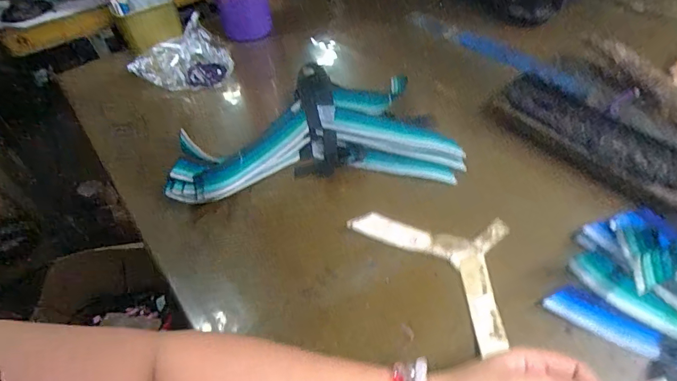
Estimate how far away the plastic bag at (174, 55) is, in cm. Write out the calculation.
Opposite edges: (127, 70), (199, 12)
Real size ≈ 15.0 cm
Size in pixels = √((199 - 127)² + (70 - 12)²) = 92 px
Focal length ≈ 420 px
Depth = focal length × real size / size in pixels = 420 × 15.0 / 92 = 68.5 cm
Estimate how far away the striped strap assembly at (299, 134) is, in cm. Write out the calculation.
Opposite edges: (166, 179), (465, 155)
Real size ≈ 39.3 cm
Size in pixels = √((465 - 166)² + (179 - 155)²) = 300 px
Depth = focal length × real size / size in pixels = 420 × 39.3 / 300 = 55.0 cm
